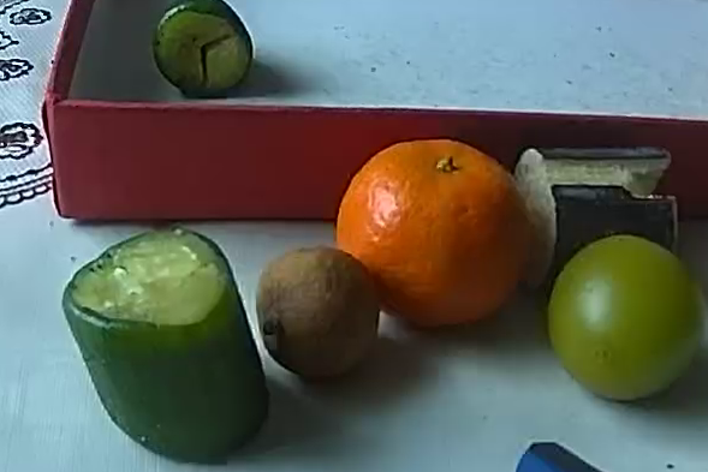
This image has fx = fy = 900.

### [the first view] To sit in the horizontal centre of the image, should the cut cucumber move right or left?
right

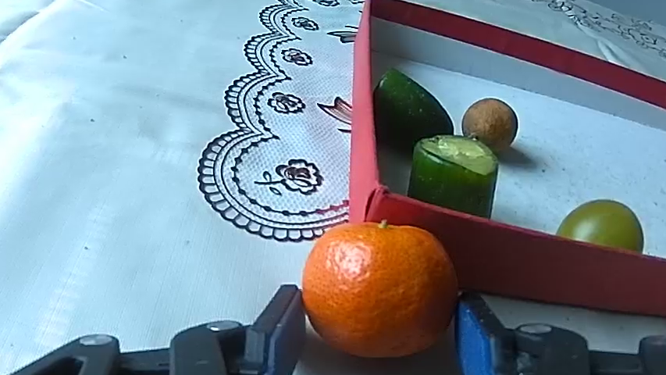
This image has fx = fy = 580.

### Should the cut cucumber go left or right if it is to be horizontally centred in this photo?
left

